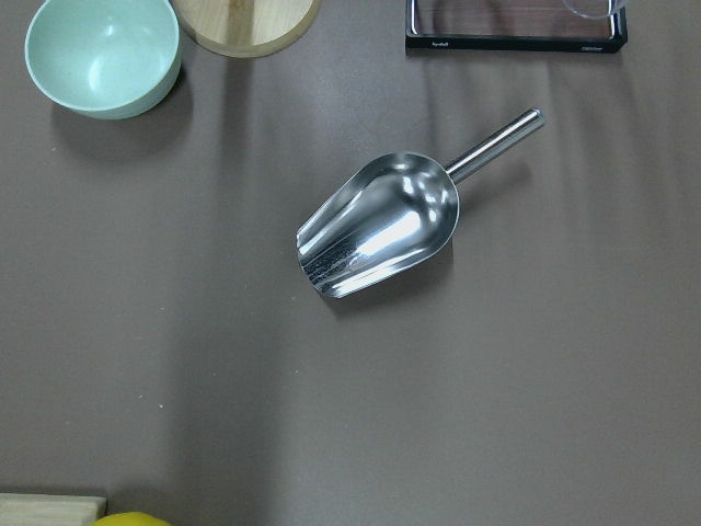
Query: Depth of pixel (229, 54) from the viewer? Round it.
Result: 0.50 m.
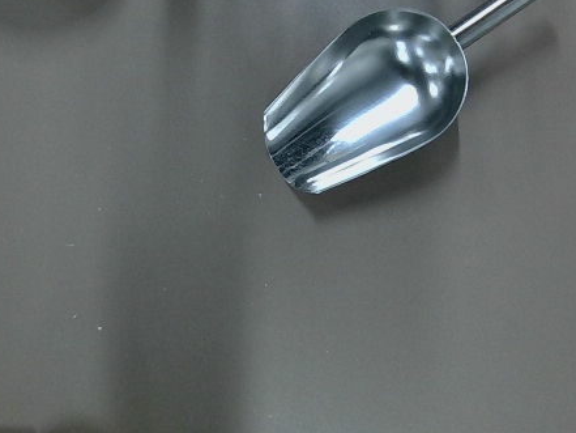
Query: Depth of pixel (243, 190) from the viewer? Round it.
Result: 0.43 m.
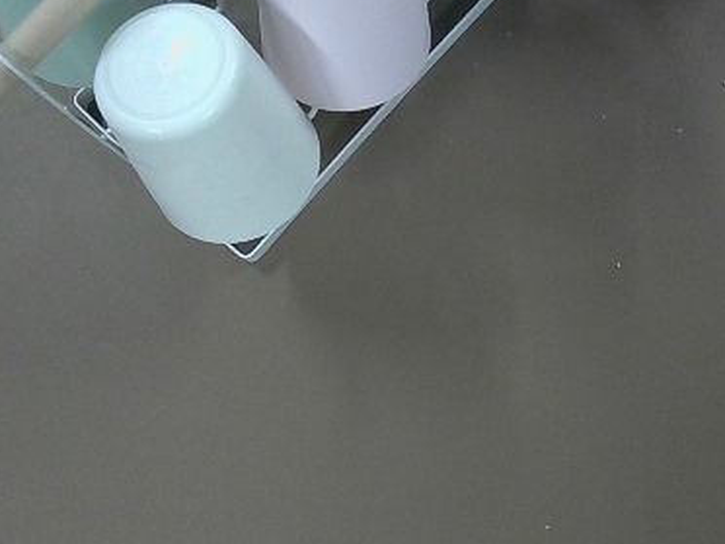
Query: Depth of pixel (156, 213) from the viewer? Round it.
Result: 0.49 m.
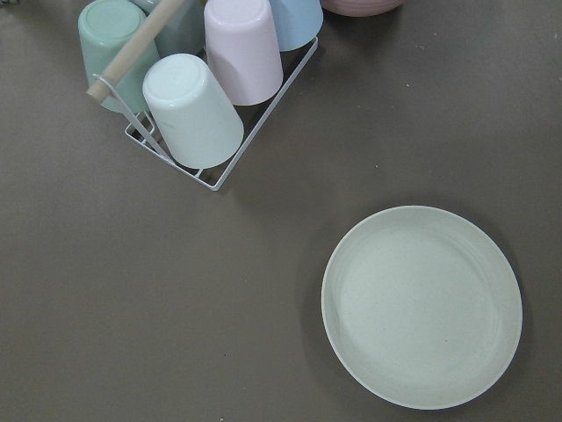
Query: Depth of pixel (496, 40) from the viewer? Round it.
Result: 0.50 m.
